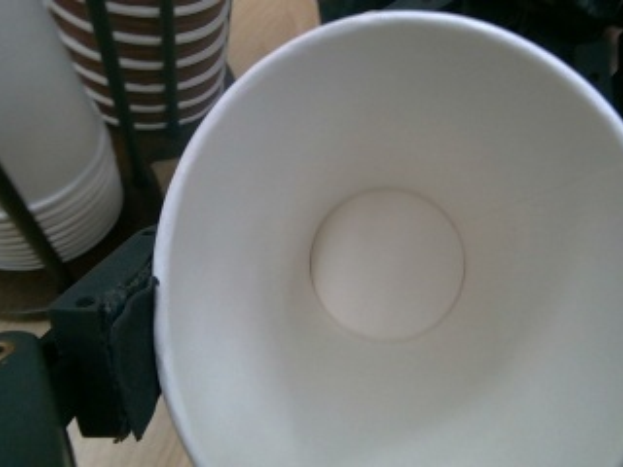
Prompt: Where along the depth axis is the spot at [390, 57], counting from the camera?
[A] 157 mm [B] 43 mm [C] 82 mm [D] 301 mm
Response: [C]

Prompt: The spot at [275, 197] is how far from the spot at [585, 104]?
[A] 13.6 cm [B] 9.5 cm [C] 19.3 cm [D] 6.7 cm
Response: [D]

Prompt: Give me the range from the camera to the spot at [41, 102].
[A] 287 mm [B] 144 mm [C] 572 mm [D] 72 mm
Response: [B]

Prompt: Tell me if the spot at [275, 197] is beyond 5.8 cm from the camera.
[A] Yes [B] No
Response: [A]

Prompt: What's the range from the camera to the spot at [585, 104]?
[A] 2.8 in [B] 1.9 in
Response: [A]

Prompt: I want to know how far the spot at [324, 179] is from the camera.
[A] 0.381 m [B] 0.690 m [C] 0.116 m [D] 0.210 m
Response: [C]

